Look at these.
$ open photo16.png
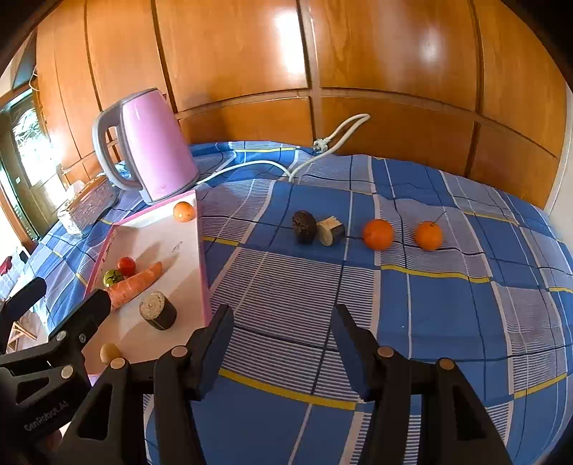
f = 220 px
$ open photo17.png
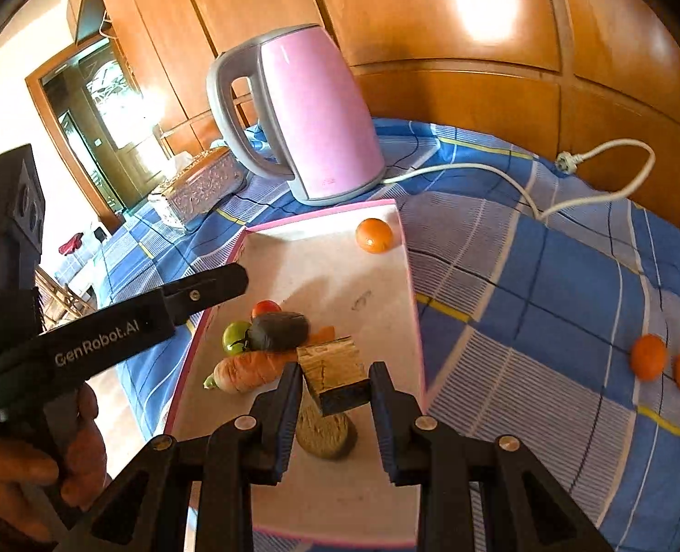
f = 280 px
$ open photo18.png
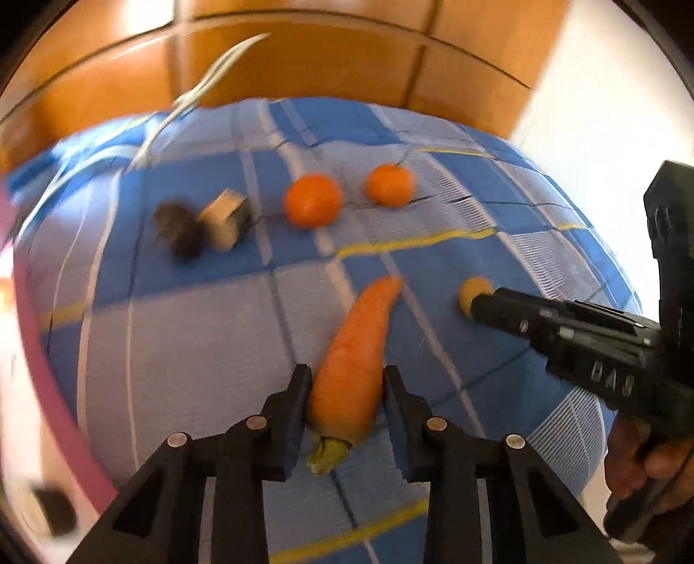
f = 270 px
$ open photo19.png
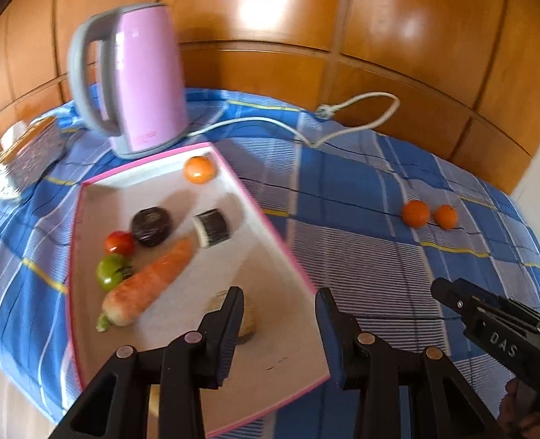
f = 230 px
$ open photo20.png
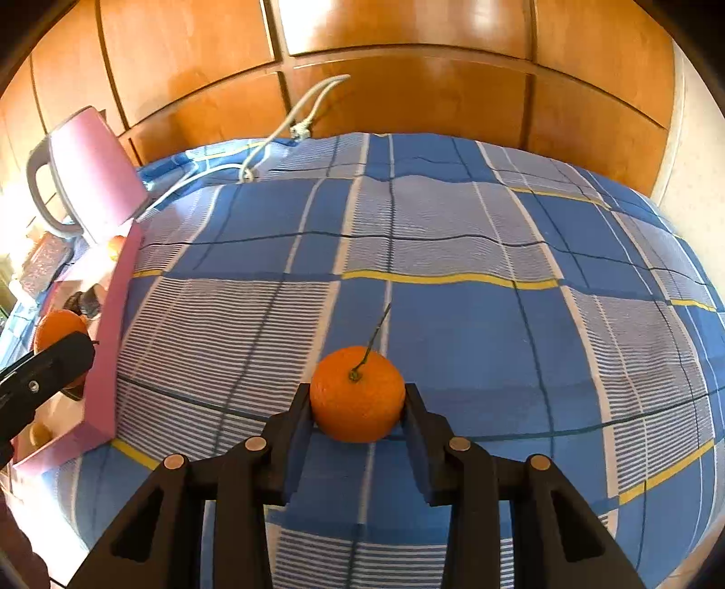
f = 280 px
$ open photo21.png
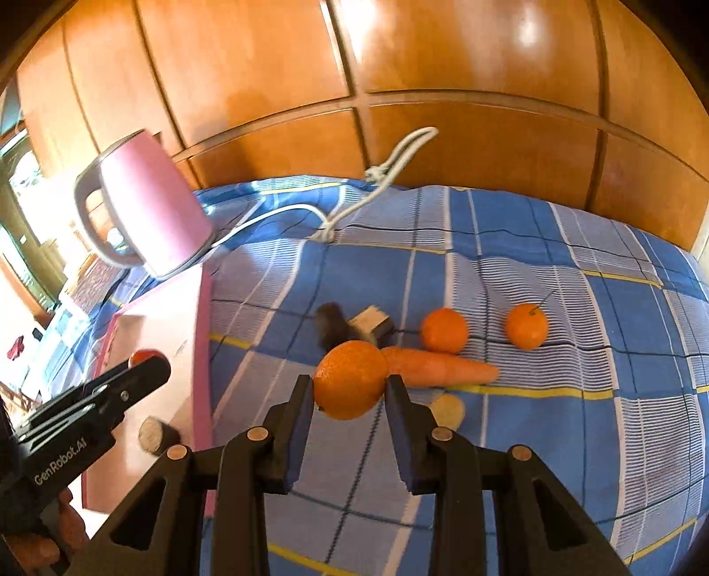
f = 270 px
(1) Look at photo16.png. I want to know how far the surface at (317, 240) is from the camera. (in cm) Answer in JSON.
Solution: {"value_cm": 27.5}
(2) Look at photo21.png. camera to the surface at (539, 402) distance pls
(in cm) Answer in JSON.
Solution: {"value_cm": 16.2}
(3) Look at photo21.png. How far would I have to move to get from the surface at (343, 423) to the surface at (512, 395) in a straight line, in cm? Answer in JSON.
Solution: {"value_cm": 13.1}
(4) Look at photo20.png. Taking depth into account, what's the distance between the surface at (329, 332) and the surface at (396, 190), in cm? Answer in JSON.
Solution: {"value_cm": 17.2}
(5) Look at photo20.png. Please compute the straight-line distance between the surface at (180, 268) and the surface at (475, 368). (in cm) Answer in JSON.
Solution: {"value_cm": 25.6}
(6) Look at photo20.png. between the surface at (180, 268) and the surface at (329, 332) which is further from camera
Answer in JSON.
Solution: {"value": "surface at (180, 268)"}
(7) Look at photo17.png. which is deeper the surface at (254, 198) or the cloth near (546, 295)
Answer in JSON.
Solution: {"value": "surface at (254, 198)"}
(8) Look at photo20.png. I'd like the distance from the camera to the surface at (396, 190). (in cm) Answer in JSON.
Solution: {"value_cm": 25.6}
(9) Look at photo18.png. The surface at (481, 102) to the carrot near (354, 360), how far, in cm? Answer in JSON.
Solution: {"value_cm": 63.0}
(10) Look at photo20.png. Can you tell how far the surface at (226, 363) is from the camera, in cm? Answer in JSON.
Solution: {"value_cm": 15.5}
